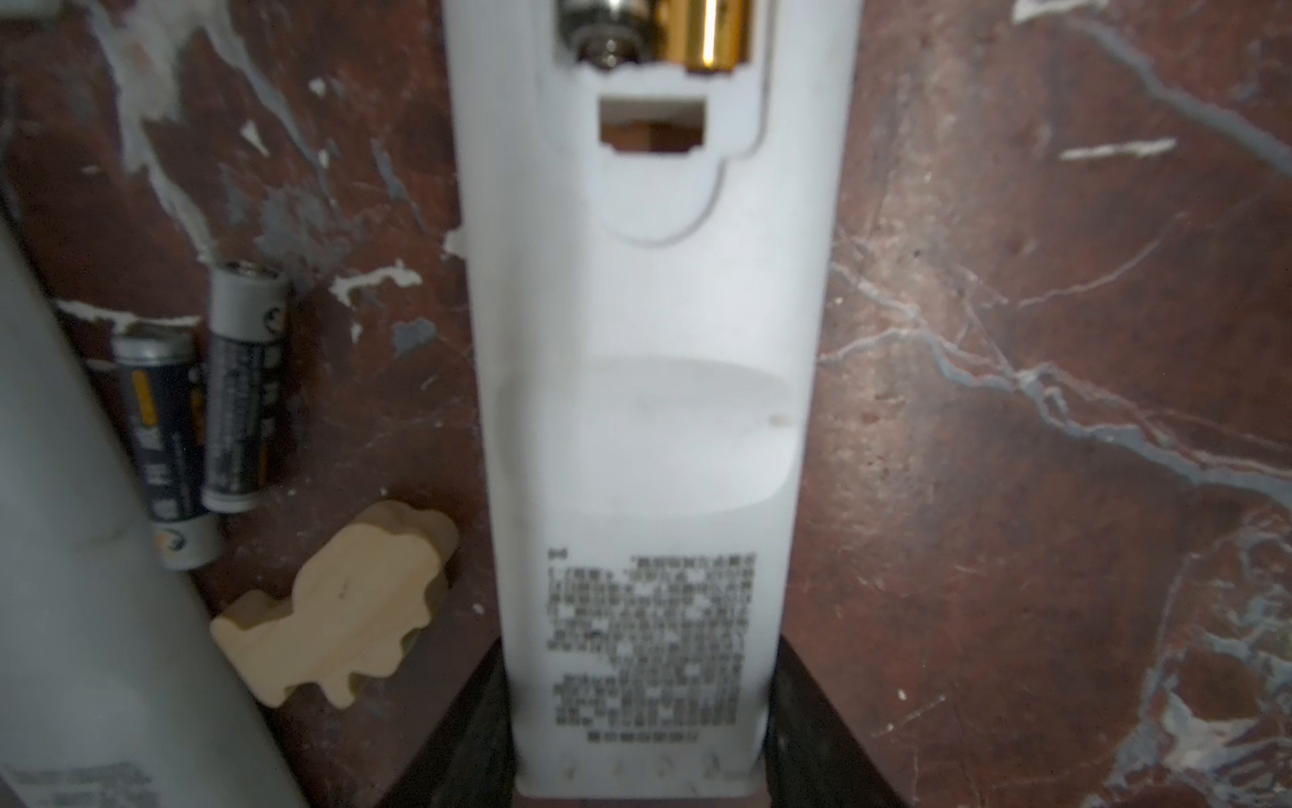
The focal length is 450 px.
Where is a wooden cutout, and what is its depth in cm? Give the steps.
Pixel: (370, 587)
Endpoints: (314, 554), (396, 668)
Size in the image = √((396 - 314)² + (668 - 554)²) = 140 px
Physical size ≈ 2.7 cm
Depth = focal length · physical size / size in the image = 450 · 2.7 / 140 = 8.7 cm
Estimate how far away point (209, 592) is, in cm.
10.1
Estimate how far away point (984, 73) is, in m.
0.065
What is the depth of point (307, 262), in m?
0.078
